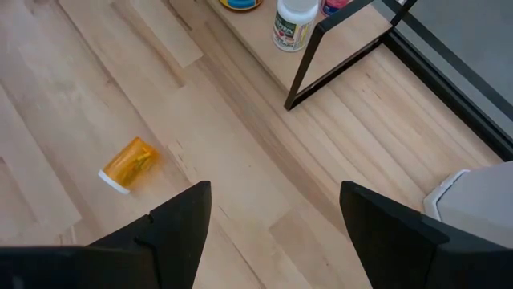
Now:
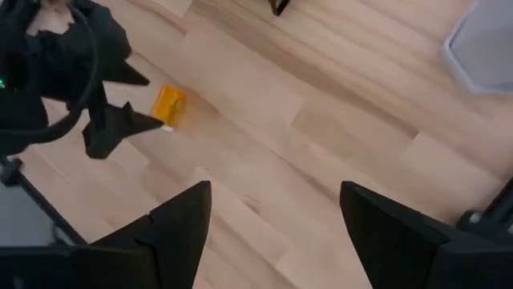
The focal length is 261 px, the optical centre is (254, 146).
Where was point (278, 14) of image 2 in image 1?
[289, 108]
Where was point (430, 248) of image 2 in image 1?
on the gripper
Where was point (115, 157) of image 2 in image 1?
[34, 199]
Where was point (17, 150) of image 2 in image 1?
moved
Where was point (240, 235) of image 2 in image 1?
out of view
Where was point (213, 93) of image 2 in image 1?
[192, 163]
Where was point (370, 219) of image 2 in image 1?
on the gripper
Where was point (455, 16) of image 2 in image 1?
[440, 173]
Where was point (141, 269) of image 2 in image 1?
on the gripper
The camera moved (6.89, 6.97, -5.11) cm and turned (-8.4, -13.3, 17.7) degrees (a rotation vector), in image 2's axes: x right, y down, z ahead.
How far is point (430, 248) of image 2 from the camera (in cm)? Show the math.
Same point in image 1: it moves with the camera, so can't triangulate
Depth by eye ~ 6.0 cm
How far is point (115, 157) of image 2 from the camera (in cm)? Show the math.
Same point in image 1: (34, 199)
Lens distortion: small
Corrected for the turn = (34, 199) rotated by (8.4, 13.3, -17.7) degrees = (142, 201)
Parallax in y = 201 - 157 = 44 px
Pixels from centre = 201 - 146 = 55 px
Depth = (focal length * move down - pixels from centre * move ahead) / parallax = (261 * 6.97 - 55 * (-5.11)) / 44 = (1819.17 - (-281.05)) / 44 = 2100.22 / 44 = 47.7 cm
